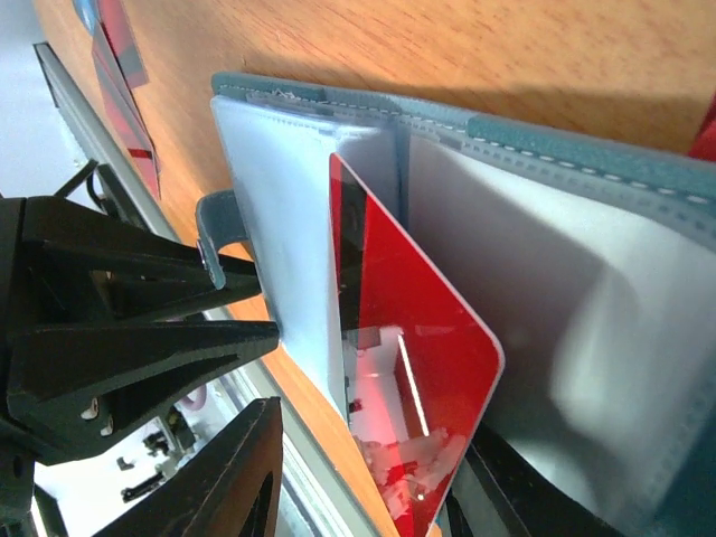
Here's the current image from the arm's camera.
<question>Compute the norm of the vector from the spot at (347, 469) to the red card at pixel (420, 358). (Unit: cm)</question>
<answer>Straight line: 14.2 centimetres.</answer>
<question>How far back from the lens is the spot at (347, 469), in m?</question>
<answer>The spot at (347, 469) sits about 0.198 metres away.</answer>
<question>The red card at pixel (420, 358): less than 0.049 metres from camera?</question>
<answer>nope</answer>
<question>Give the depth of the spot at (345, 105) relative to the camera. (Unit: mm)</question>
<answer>About 93 millimetres.</answer>
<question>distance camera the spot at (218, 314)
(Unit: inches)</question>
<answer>About 10.5 inches from the camera.</answer>
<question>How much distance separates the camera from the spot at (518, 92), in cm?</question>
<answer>Approximately 6.5 centimetres.</answer>
